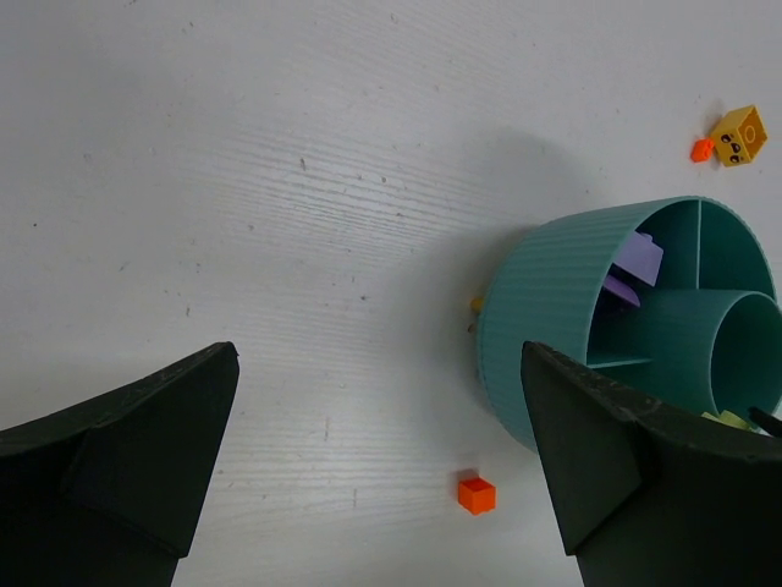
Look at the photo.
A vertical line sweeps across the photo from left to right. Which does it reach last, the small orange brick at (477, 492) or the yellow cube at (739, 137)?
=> the yellow cube
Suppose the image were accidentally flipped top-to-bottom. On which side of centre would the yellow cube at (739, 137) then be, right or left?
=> right
